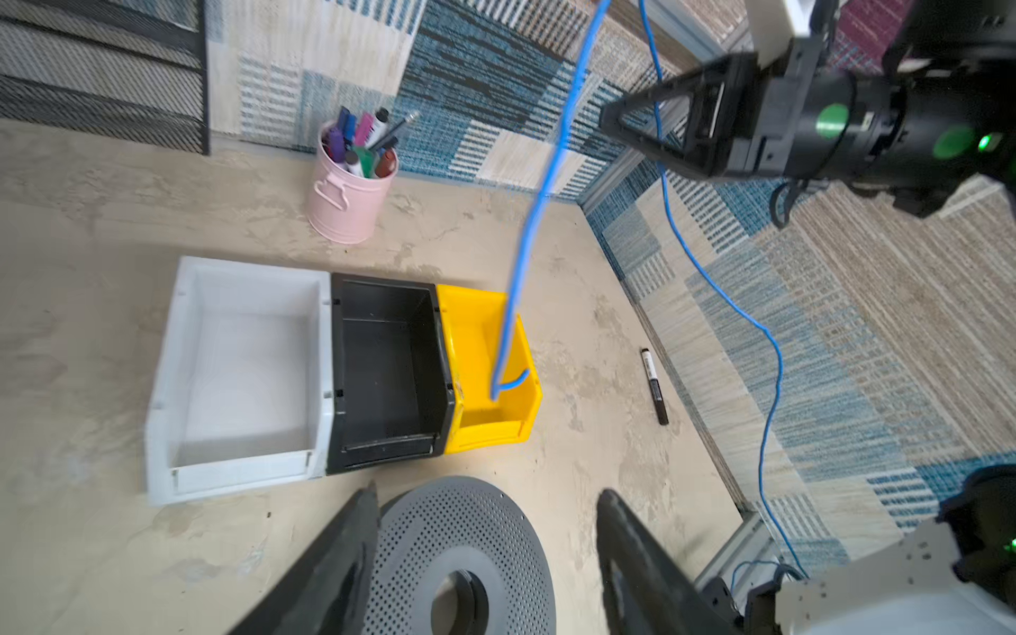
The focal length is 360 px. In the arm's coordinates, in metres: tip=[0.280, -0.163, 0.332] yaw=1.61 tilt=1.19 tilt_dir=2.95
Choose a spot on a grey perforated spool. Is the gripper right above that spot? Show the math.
Grey perforated spool: pixel (456, 549)
Going straight down, the gripper lands at: (305, 577)
Gap right in the image ≈ 0.113 m
Gap up in the image ≈ 0.019 m
Image right, in the arm's axes = (cos(yaw), sin(yaw)) = (cos(1.61), sin(1.61)) = (-0.039, 0.999)
Image up, in the arm's axes = (-sin(yaw), cos(yaw)) = (-0.999, -0.039)
Move = gap right × image right + gap up × image up = 0.113 × (-0.039, 0.999) + 0.019 × (-0.999, -0.039) = (-0.023, 0.112) m
Target = tip + move = (0.280, -0.163) + (-0.023, 0.112) = (0.257, -0.051) m
Distance to move = √((-0.023)² + 0.112²) = 0.114 m
Lined up (within 0.02 m)? 0.114 ≥ 0.02, so no
